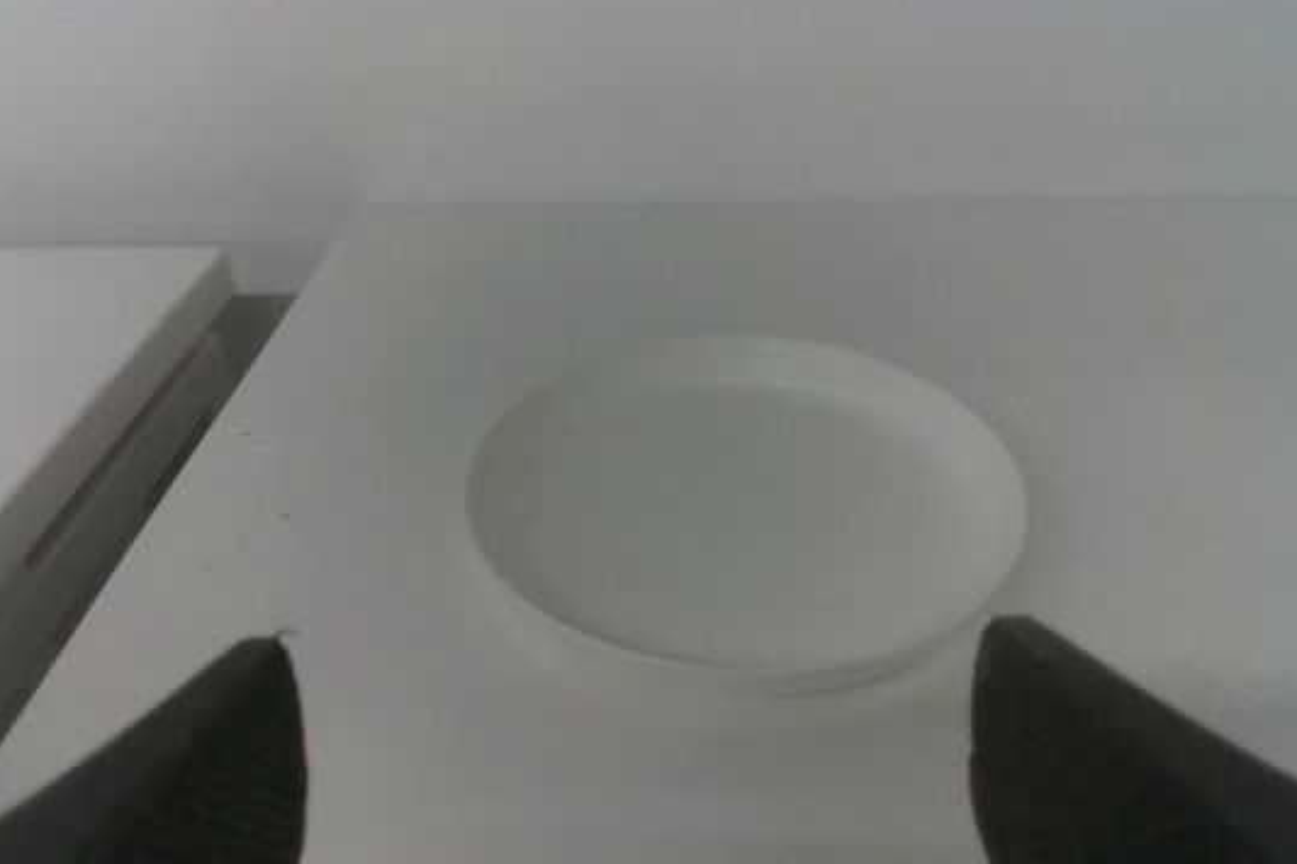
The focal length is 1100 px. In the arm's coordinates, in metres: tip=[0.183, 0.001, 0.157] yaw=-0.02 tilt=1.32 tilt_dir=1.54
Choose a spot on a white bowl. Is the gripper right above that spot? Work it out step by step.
White bowl: pixel (748, 514)
Spot straight below the gripper: below the image
Error right in the image ≈ 0.050 m
Error up in the image ≈ 0.215 m
Image right, in the arm's axes = (cos(yaw), sin(yaw)) = (cos(-0.02), sin(-0.02)) = (1.000, -0.020)
Image up, in the arm's axes = (-sin(yaw), cos(yaw)) = (0.020, 1.000)
Move = error right * image right + error up * image up = 0.050 * (1.000, -0.020) + 0.215 * (0.020, 1.000) = (0.054, 0.214) m
Target = tip + move = (0.183, 0.001) + (0.054, 0.214) = (0.237, 0.215) m
Distance to move = sqrt(0.054^2 + 0.214^2) = 0.221 m
Lined up (within 0.02 m)? 0.221 >= 0.02, so no
